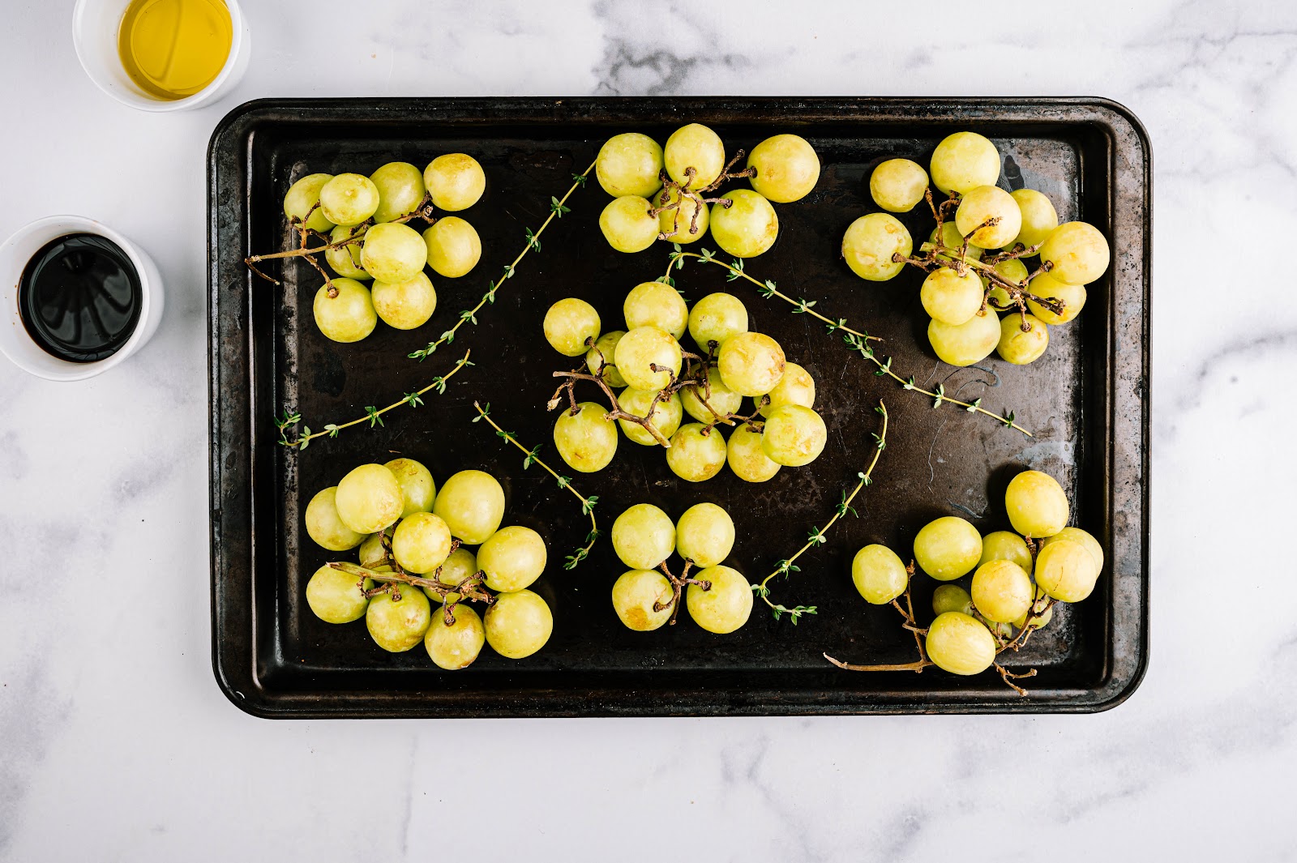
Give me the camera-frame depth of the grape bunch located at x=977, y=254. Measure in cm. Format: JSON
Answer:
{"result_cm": 41.7}
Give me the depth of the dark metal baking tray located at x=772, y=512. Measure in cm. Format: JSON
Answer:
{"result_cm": 43.1}
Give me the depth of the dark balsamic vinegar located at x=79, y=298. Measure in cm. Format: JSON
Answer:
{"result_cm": 42.5}
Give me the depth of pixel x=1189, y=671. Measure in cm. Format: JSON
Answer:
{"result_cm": 46.0}
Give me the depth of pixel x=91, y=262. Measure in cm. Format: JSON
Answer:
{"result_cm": 42.6}
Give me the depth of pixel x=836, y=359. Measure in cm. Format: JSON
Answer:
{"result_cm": 43.0}
